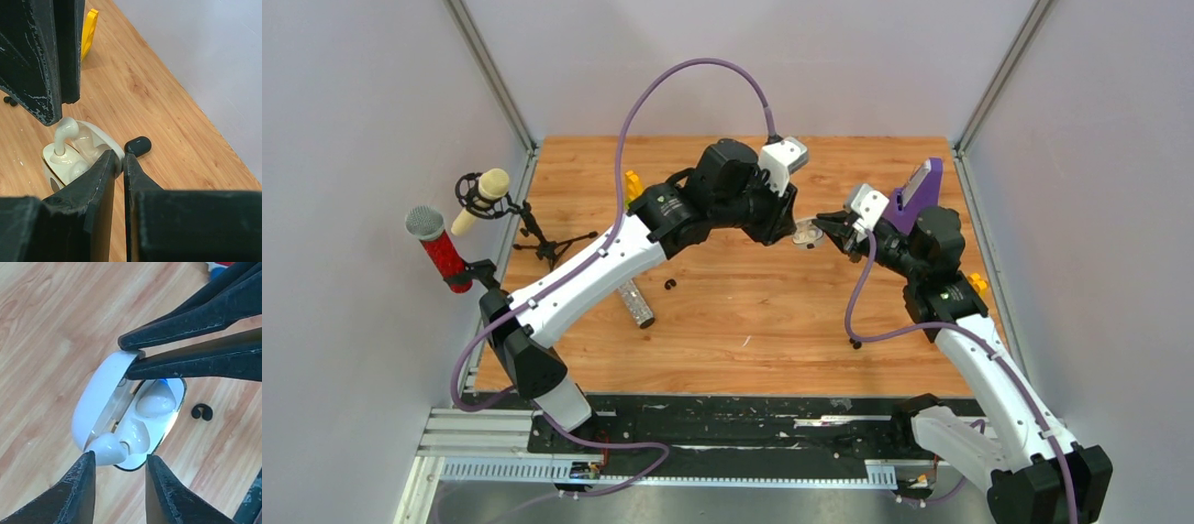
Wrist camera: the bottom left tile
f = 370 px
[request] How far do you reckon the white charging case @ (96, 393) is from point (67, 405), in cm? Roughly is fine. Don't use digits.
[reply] twenty-nine centimetres
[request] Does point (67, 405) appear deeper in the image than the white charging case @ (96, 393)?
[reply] yes
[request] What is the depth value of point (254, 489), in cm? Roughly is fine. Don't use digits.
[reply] forty-eight centimetres
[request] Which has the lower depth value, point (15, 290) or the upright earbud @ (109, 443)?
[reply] the upright earbud @ (109, 443)
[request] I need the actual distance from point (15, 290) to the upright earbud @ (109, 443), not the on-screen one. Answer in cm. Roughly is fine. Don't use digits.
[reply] thirty-seven centimetres
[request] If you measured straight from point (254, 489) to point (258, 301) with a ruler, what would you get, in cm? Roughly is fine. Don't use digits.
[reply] forty centimetres
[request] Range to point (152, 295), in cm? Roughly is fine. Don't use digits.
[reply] fifty centimetres
